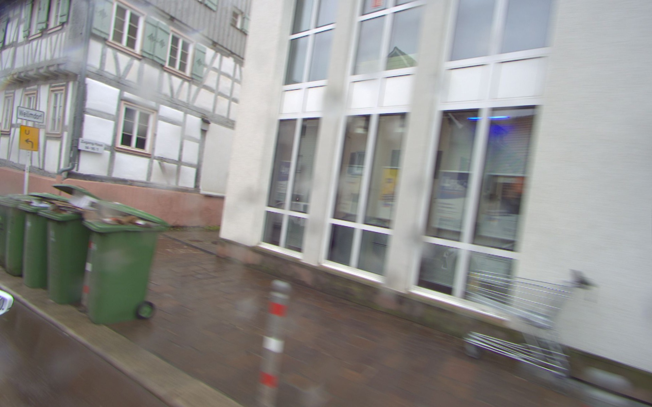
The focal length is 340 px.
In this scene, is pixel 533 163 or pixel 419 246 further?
pixel 419 246

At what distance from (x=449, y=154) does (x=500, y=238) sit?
1431 millimetres

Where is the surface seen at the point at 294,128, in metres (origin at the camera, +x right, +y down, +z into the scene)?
(-0.74, -1.81, 7.47)

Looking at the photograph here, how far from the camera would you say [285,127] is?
753 cm

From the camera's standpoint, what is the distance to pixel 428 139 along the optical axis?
498cm

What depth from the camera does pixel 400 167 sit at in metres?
5.45

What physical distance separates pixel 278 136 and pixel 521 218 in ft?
15.9

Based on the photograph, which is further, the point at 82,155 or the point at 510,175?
the point at 82,155

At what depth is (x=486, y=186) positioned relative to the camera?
16.2 ft

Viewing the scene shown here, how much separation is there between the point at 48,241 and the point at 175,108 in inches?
316

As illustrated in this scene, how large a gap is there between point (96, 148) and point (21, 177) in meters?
3.52

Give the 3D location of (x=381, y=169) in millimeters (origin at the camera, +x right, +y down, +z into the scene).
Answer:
(978, -752, 6007)

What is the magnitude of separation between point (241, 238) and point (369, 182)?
10.5ft

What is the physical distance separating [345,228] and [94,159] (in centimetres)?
781

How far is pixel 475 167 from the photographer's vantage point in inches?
181

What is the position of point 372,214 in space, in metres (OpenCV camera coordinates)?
(0.79, 0.04, 5.95)

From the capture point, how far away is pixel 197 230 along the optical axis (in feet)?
39.2

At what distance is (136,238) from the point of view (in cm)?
354

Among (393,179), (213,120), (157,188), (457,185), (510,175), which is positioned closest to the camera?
(510,175)

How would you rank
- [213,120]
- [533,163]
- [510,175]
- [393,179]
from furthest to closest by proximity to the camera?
[213,120], [393,179], [510,175], [533,163]

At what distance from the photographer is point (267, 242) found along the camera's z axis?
7633 mm

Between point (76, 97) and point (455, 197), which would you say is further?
point (76, 97)

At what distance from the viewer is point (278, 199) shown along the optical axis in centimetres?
743
